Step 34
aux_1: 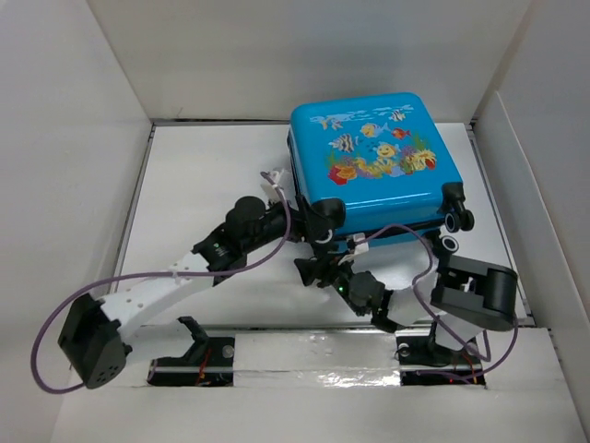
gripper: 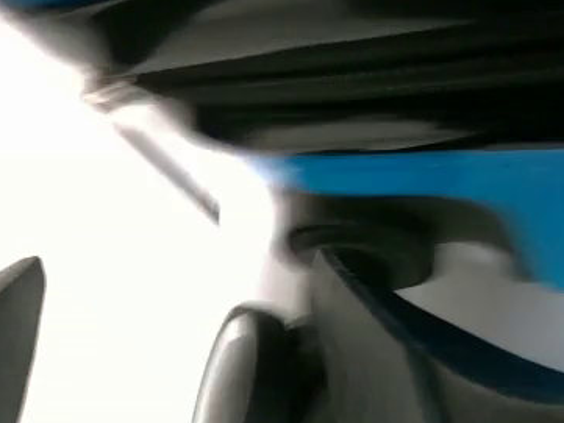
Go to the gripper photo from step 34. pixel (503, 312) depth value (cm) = 19
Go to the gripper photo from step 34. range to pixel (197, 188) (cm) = 28
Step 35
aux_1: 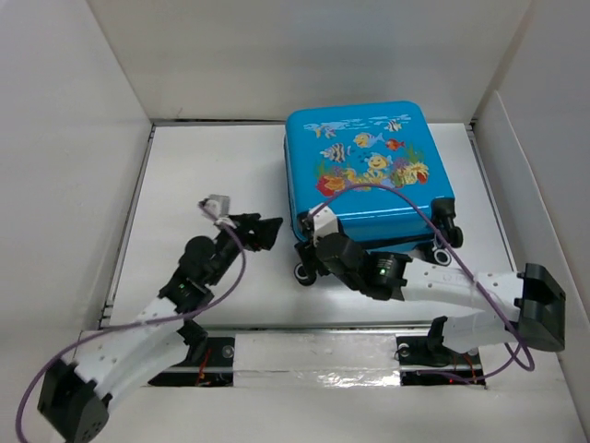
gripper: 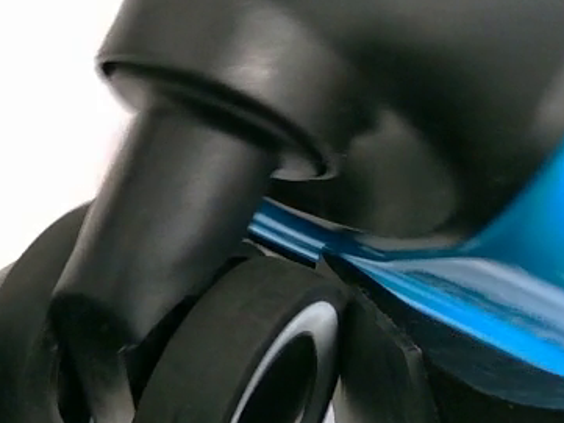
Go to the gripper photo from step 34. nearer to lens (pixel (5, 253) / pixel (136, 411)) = pixel (136, 411)
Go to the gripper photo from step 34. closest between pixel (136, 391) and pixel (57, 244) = pixel (136, 391)
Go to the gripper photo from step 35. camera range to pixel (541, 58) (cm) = 10
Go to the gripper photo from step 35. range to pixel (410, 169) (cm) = 11
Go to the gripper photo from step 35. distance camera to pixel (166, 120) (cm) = 9
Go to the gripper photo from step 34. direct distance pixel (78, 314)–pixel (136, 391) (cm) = 6
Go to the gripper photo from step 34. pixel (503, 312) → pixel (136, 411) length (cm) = 14
